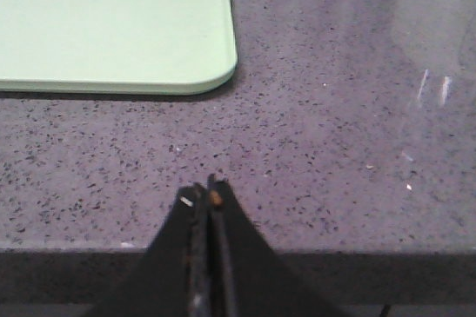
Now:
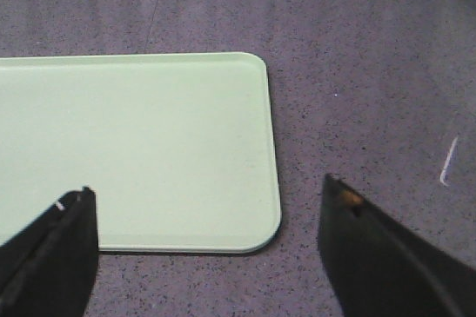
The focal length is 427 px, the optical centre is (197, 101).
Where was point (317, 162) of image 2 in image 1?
[279, 37]
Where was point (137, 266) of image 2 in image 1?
[49, 107]
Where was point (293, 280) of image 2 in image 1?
[249, 120]
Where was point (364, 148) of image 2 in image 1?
[332, 29]
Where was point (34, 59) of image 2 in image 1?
out of view
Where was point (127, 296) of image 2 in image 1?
[30, 132]
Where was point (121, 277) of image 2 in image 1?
[27, 115]
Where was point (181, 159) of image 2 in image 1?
[121, 29]
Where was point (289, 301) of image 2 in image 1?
[243, 137]
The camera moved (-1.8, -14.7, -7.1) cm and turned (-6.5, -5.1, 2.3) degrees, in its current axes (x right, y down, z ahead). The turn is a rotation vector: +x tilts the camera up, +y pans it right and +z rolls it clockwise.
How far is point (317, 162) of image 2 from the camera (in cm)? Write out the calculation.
Match in image 1: (279, 37)
Lens distortion: small
With the camera's turn undone = (279, 37) rotated by (6.5, 5.1, -2.3) degrees = (318, -20)
Disparity in y = -20 - 162 = -182 px
Pixels from centre = -20 - 101 = -121 px
Depth = (focal length * move down - pixels from centre * move ahead) / disparity = (427 * (-14.7) - (-121) * (-7.1)) / (-182) = (-6276.9 - 859.1) / (-182) = -7136 / (-182) = 39.2 cm
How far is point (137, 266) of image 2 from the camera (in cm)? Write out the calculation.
Match in image 1: (49, 107)
Lens distortion: small
With the camera's turn undone = (49, 107) rotated by (6.5, 5.1, -2.3) degrees = (89, 64)
Disparity in y = 64 - 266 = -202 px
Pixels from centre = 64 - 101 = -37 px
Depth = (focal length * move down - pixels from centre * move ahead) / disparity = (427 * (-14.7) - (-37) * (-7.1)) / (-202) = (-6276.9 - 262.7) / (-202) = -6539.6 / (-202) = 32.4 cm
